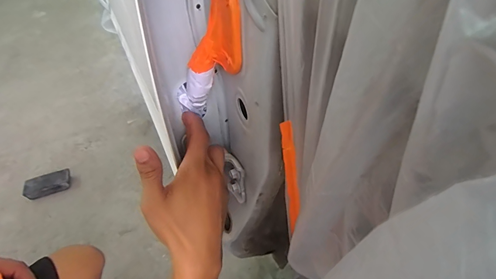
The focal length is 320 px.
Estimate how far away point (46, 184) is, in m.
1.053
